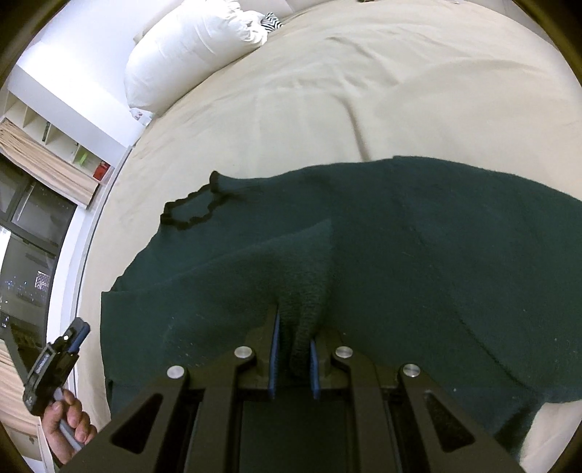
> From where this photo was taken, how far away is pixel (162, 234), in cm?
25.2 centimeters.
> Could you estimate how far pixel (229, 172) is from the camera, in cm?
24.7 centimeters.
> Distance from pixel (349, 139) to pixel (458, 288), in cm?
15.3 centimeters.
> What is the true 3D distance from pixel (442, 132) to pixel (340, 125), in cm?
9.9 centimeters.
> From the camera's point of view, which is nearer: pixel (442, 132) or pixel (340, 125)?
Pixel (442, 132).
